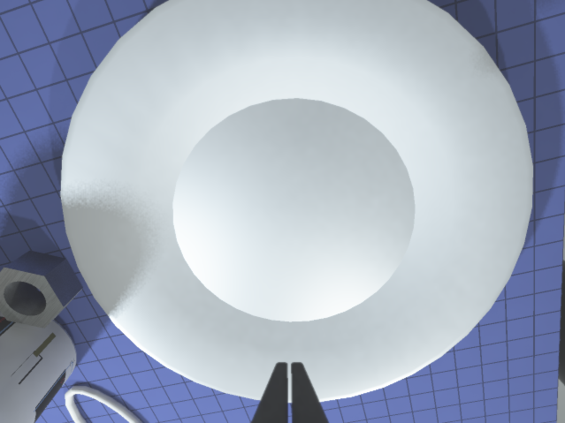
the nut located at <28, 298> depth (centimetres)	21.0
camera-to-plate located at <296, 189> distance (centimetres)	18.5
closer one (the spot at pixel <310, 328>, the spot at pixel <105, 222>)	spot at pixel <105, 222>
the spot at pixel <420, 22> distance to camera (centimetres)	14.0
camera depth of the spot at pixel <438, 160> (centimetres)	17.2
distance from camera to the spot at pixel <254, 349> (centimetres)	21.8
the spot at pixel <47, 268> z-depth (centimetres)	19.5
